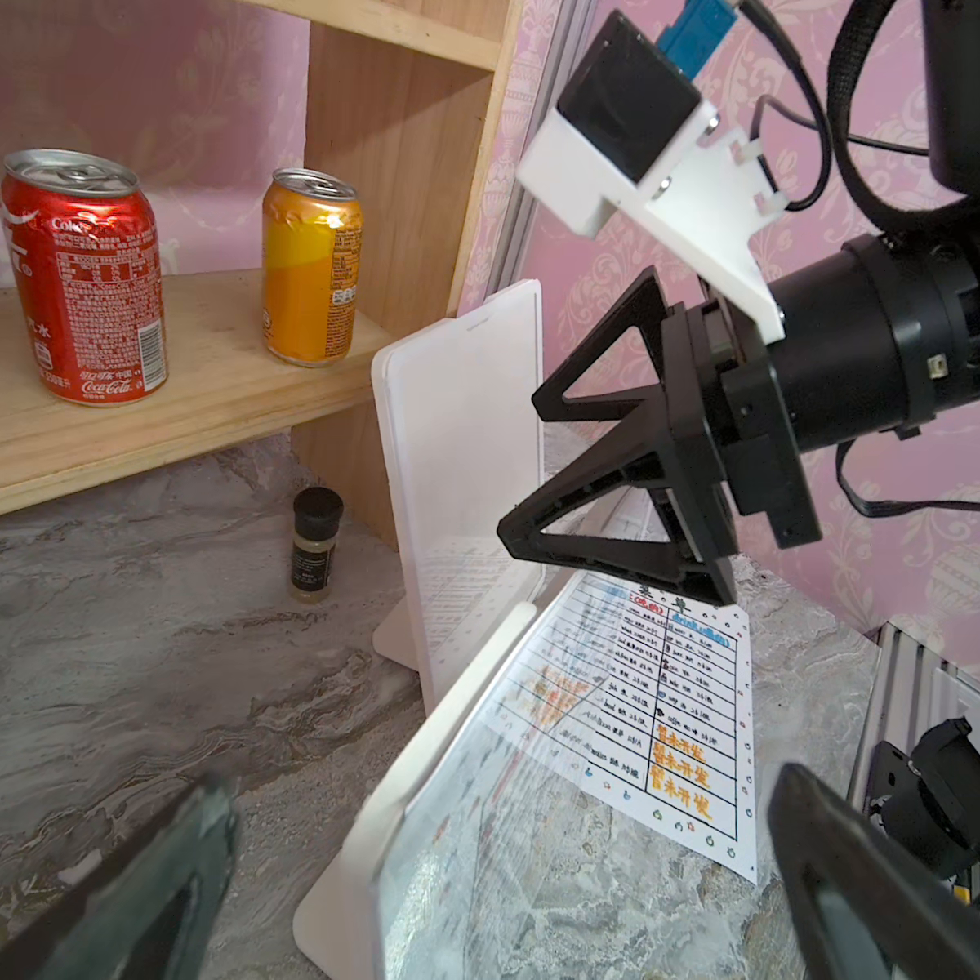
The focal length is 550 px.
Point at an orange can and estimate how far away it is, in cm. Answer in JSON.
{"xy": [310, 202], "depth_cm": 34.5}
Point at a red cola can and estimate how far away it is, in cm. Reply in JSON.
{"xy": [77, 212], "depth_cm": 25.8}
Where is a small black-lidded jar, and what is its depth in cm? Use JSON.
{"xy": [316, 505], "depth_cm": 46.9}
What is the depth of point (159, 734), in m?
0.40
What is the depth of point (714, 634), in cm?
63.6
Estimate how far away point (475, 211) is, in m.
0.41
